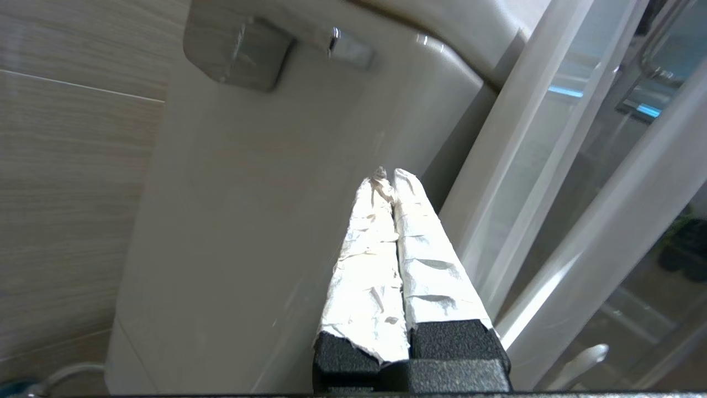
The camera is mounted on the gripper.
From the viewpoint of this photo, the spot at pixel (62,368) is 443 mm away.
